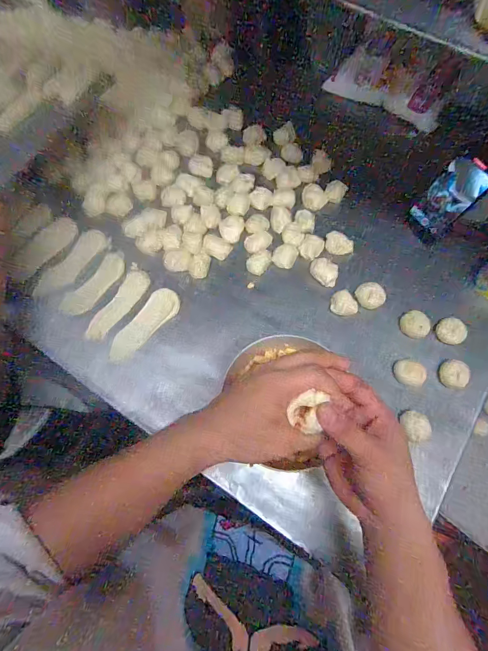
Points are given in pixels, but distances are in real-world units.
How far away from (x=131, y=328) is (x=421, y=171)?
56.8 cm

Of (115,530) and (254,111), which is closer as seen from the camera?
(115,530)

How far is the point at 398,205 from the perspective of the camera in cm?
61.5

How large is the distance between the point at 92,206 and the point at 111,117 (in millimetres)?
192

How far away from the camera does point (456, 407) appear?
1.703 ft

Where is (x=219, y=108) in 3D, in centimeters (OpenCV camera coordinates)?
(-5.2, -45.8, 71.6)

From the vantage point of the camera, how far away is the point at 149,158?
664mm

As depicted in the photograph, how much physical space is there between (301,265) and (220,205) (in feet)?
0.624

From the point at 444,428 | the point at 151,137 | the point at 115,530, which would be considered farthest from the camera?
the point at 151,137

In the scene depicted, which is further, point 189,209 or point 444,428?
point 189,209

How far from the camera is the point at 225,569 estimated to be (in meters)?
0.323

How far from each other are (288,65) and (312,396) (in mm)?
767

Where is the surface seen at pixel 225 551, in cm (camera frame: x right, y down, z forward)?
(-1.9, 23.5, 35.3)

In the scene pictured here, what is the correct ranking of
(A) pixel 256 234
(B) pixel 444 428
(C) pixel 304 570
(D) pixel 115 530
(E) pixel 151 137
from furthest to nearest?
(E) pixel 151 137 → (A) pixel 256 234 → (B) pixel 444 428 → (C) pixel 304 570 → (D) pixel 115 530

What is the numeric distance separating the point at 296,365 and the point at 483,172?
45.7 cm

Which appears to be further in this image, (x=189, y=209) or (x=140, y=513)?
(x=189, y=209)

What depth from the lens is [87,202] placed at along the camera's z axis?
2.027 ft

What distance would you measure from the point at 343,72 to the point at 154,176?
1.538ft

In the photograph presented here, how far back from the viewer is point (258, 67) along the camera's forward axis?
29.21 inches

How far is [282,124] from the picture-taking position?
2.317ft

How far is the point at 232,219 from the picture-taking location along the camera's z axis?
2.064 ft

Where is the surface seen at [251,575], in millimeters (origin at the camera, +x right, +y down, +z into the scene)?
(8, 246, 333)

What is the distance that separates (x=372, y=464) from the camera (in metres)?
0.305
